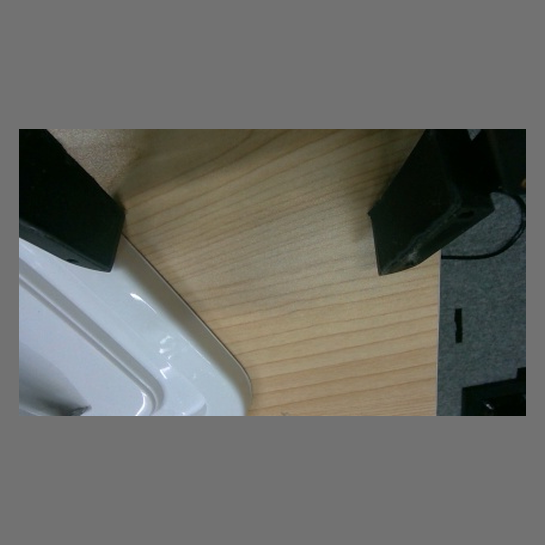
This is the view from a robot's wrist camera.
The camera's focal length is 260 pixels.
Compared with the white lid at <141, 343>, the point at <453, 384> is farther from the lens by 32.0 inches.
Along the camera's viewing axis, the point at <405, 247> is 2.8 inches out.
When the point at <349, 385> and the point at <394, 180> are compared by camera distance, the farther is the point at <349, 385>.
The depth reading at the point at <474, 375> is 36.1 inches.
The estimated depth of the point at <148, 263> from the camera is 4.2 inches.
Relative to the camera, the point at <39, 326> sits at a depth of 4.5 inches.
